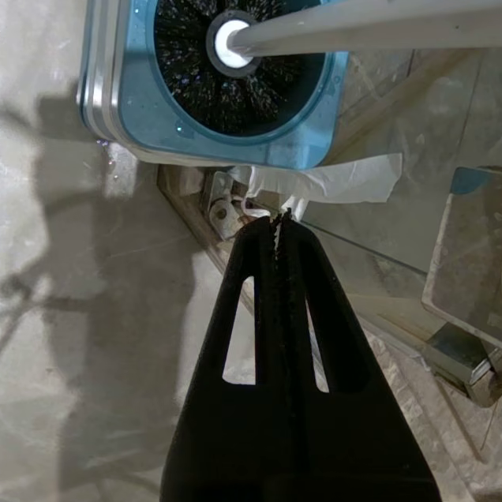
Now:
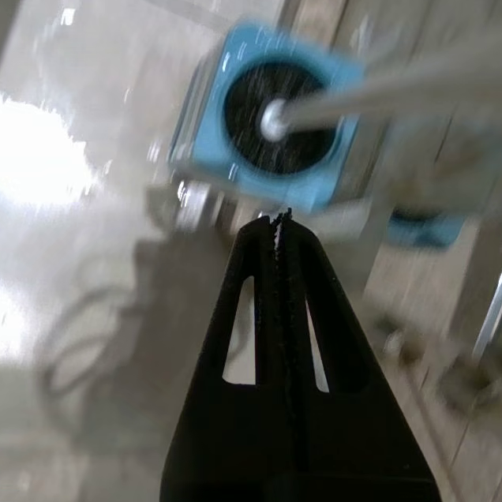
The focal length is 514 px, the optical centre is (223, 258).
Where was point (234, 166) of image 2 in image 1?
[185, 127]
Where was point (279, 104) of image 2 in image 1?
[238, 27]
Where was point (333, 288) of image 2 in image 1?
on the gripper
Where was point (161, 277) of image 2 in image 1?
[100, 261]
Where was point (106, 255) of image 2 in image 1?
[22, 249]
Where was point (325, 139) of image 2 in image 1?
[309, 64]
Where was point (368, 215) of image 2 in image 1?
[389, 174]
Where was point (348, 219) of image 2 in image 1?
[356, 179]
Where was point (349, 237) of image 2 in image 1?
[359, 203]
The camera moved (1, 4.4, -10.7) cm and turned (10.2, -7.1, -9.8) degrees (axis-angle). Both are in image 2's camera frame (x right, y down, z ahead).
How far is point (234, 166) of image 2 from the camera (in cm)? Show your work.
In image 1: (185, 127)
Lens distortion: small
Corrected for the turn = (185, 127) rotated by (-10.2, 7.1, 9.8) degrees = (263, 222)
Parallax in y = 222 - 166 = 56 px
Pixels from centre = 222 - 258 = -36 px
Depth = (focal length * move down - pixels from centre * move ahead) / parallax = (514 * 4.4 - (-36) * (-10.7)) / 56 = (2261.6 - 385.2) / 56 = 1876.4 / 56 = 33.5 cm
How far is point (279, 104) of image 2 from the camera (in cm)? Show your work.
In image 1: (238, 27)
Lens distortion: small
Corrected for the turn = (238, 27) rotated by (-10.2, 7.1, 9.8) degrees = (329, 138)
Parallax in x = 329 - 279 = 50 px
Pixels from centre = 329 - 223 = 106 px
Depth = (focal length * move right - pixels from centre * move ahead) / parallax = (514 * 1 - 106 * (-10.7)) / 50 = (514 - (-1134.2)) / 50 = 1648.2 / 50 = 33.0 cm
